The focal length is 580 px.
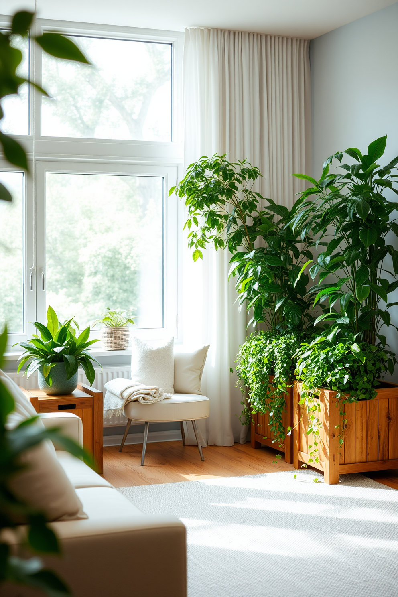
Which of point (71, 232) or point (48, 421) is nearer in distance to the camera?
point (48, 421)

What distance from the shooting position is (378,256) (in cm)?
349

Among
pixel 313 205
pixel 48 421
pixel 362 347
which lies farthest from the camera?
pixel 313 205

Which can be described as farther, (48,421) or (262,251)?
(262,251)

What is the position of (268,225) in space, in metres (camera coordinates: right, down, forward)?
(0.50, -0.52, 4.18)

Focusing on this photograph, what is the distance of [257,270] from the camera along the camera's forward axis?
3855 mm

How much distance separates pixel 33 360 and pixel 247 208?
1823 mm

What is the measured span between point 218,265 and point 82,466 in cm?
223

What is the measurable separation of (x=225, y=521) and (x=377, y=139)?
2395mm

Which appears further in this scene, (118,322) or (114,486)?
(118,322)

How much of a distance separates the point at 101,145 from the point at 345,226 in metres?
1.98

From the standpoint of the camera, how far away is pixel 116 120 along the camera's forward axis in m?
4.49

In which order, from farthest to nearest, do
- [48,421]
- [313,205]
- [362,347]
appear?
[313,205] > [362,347] > [48,421]

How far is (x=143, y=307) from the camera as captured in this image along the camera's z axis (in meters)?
4.64

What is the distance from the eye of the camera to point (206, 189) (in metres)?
4.04

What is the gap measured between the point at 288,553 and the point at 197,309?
7.22 feet

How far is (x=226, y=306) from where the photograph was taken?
441 cm

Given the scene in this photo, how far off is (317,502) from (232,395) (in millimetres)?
1449

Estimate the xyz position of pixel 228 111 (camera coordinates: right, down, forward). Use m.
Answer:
(0.23, -1.43, 4.45)

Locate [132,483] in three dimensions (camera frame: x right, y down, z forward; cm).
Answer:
(-40, 112, 351)

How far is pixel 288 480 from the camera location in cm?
353

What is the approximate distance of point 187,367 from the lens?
415cm

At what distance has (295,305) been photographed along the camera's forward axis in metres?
3.90
